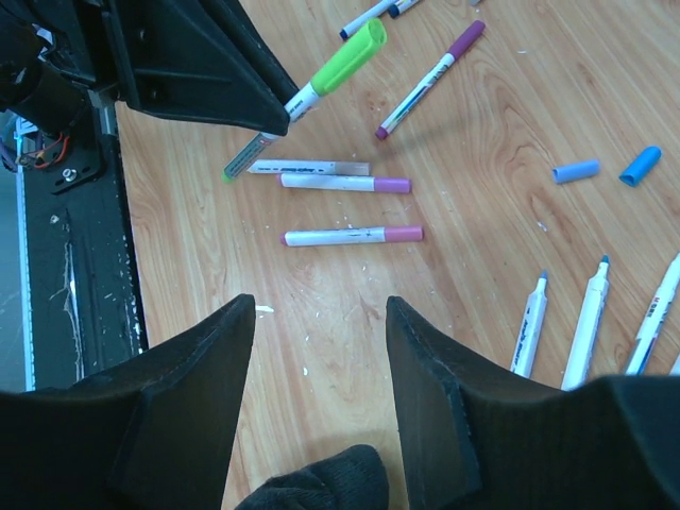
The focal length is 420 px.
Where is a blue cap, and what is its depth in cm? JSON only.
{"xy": [645, 162], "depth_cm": 30.3}
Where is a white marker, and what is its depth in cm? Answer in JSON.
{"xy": [534, 312], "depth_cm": 29.4}
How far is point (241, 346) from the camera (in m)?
0.13
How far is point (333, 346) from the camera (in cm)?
33.4
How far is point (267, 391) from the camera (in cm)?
33.7
